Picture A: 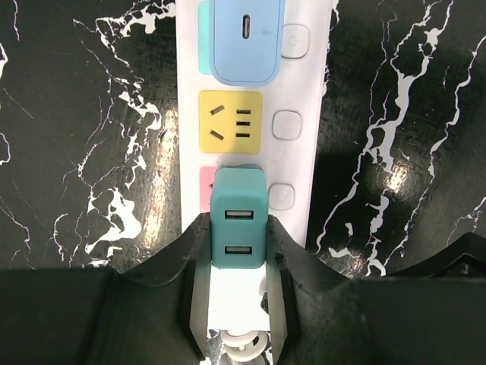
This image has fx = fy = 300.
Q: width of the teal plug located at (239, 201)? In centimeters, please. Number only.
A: 2.5
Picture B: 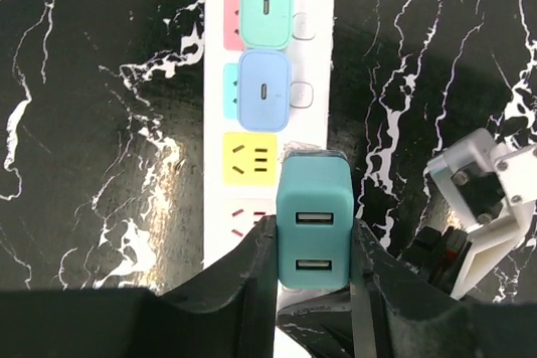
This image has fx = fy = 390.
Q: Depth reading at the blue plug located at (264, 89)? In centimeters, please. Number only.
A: 20.4
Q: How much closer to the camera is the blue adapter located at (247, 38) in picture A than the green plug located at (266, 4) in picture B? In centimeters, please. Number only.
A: 7.4
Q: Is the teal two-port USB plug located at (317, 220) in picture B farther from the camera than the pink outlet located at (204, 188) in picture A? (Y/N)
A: N
